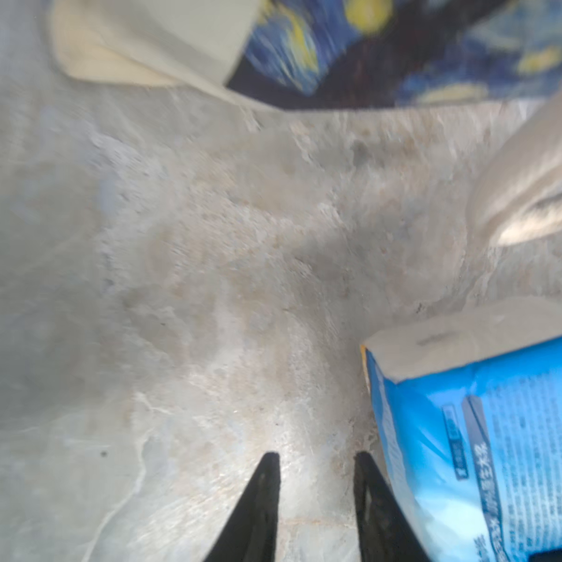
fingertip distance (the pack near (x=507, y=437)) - 69 mm
